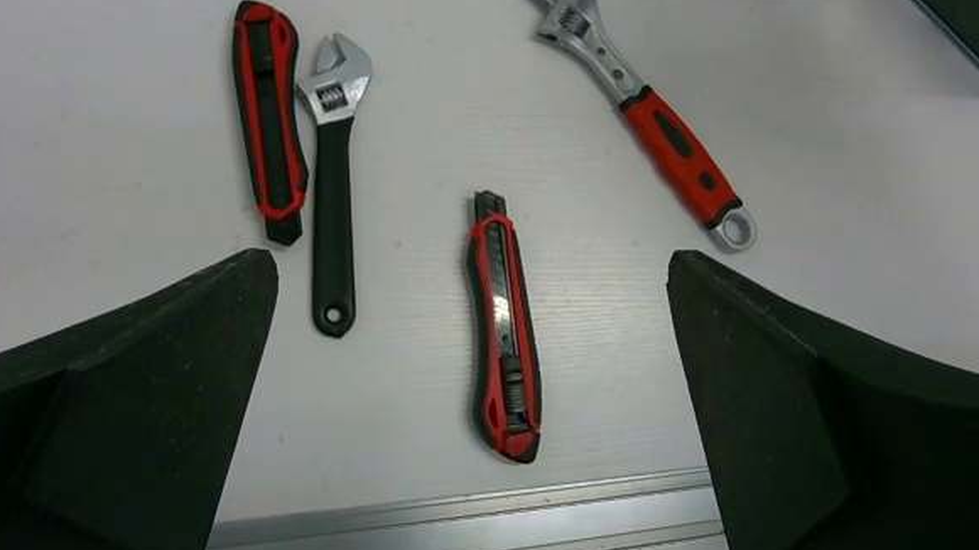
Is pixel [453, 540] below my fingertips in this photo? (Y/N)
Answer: Y
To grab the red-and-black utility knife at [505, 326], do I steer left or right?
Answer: right
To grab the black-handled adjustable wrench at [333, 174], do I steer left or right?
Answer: left
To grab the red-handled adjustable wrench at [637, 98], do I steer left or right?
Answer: right
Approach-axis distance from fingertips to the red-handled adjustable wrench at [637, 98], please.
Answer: approx. 25.4 centimetres
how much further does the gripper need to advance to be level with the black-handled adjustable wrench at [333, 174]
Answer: approx. 17.7 centimetres
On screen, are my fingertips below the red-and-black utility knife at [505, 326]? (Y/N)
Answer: N
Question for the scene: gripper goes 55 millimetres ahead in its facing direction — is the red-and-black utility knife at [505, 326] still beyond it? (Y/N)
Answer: Y
